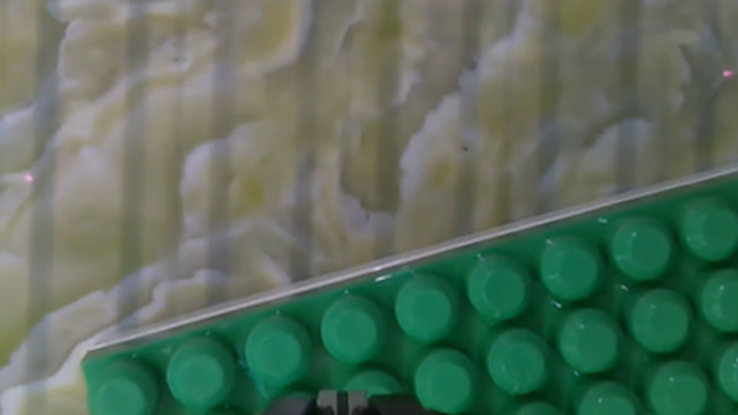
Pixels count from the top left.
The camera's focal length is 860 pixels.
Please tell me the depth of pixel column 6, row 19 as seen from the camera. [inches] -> roughly 15.3 in
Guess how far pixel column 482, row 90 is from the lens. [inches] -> roughly 16.5 in
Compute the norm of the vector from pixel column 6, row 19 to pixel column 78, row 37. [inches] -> roughly 1.3 in
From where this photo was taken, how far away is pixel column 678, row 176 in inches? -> roughly 17.0 in
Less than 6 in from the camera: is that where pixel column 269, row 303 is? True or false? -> false
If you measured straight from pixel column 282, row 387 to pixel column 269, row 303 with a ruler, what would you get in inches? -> roughly 1.6 in
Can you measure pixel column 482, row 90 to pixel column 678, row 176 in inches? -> roughly 4.3 in
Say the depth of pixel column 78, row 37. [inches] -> roughly 15.5 in
